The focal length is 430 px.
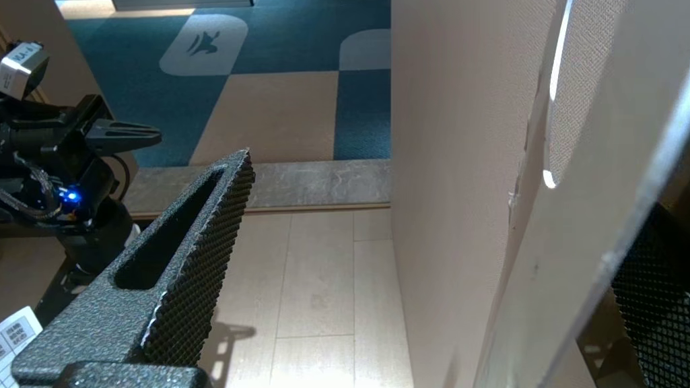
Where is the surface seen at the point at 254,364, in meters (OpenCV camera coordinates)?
(-0.216, 0.407, 1.061)

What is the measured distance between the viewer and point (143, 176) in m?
1.581

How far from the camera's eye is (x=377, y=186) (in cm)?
143.8

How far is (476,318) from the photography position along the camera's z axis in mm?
365

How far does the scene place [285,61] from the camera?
2.129 metres

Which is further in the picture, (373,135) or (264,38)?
(264,38)

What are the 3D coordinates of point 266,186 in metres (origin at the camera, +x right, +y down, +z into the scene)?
(-0.260, -0.026, 1.485)

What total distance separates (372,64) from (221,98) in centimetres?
69.4

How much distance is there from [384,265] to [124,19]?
2.549 meters

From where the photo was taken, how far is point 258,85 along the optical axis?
6.505ft

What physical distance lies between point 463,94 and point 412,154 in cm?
36.8

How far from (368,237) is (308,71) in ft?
3.425

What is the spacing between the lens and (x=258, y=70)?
6.881ft

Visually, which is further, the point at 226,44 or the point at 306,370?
the point at 226,44

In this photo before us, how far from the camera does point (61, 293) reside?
61.1 cm

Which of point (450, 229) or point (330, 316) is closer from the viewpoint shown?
point (450, 229)

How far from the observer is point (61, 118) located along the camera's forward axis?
1.569 ft

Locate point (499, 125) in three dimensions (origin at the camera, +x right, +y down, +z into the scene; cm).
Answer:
(9.6, -4.2, 26.4)

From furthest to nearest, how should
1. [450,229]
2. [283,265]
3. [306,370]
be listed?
1. [283,265]
2. [306,370]
3. [450,229]

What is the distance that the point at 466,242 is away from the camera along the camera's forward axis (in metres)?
0.376

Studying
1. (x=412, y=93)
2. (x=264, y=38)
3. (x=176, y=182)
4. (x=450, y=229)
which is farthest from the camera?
(x=264, y=38)

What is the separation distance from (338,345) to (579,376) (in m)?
0.921

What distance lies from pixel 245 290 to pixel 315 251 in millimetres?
219
